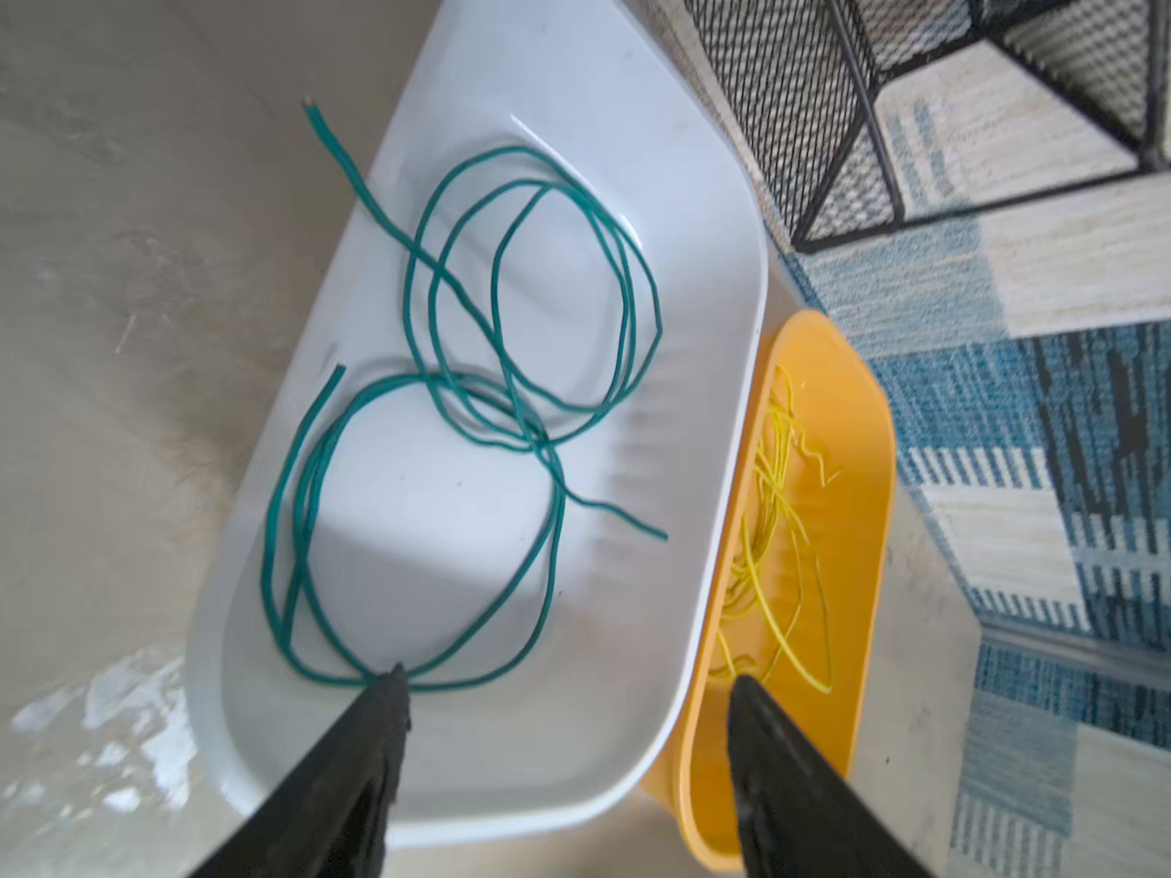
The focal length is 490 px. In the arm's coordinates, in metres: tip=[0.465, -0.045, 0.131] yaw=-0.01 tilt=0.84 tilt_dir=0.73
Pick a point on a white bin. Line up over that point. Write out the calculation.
White bin: pixel (524, 751)
Going straight down, the gripper lands at: (370, 593)
Error right in the picture ~ 0.042 m
Error up in the picture ~ -0.052 m
Picture right, in the arm's axes = (cos(yaw), sin(yaw)) = (cos(-0.01), sin(-0.01)) = (1.000, -0.010)
Picture up, in the arm's axes = (-sin(yaw), cos(yaw)) = (0.010, 1.000)
Move = error right * picture right + error up * picture up = 0.042 * (1.000, -0.010) + (-0.052) * (0.010, 1.000) = (0.041, -0.052) m
New position = tip + move = (0.465, -0.045) + (0.041, -0.052) = (0.506, -0.097) m
Length of the move = sqrt(0.041**2 + (-0.052)**2) = 0.066 m
Already lined up (within 0.02 m)? 0.066 >= 0.02, so no
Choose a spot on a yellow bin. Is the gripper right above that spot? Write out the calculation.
Yellow bin: pixel (841, 407)
Going straight down, the gripper lands at: (370, 593)
Error right in the picture ~ 0.277 m
Error up in the picture ~ 0.075 m
Picture right, in the arm's axes = (cos(yaw), sin(yaw)) = (cos(-0.01), sin(-0.01)) = (1.000, -0.010)
Picture up, in the arm's axes = (-sin(yaw), cos(yaw)) = (0.010, 1.000)
Move = error right * picture right + error up * picture up = 0.277 * (1.000, -0.010) + 0.075 * (0.010, 1.000) = (0.278, 0.072) m
New position = tip + move = (0.465, -0.045) + (0.278, 0.072) = (0.743, 0.027) m
Length of the move = sqrt(0.278**2 + 0.072**2) = 0.287 m
Lined up (within 0.02 m)? 0.287 >= 0.02, so no
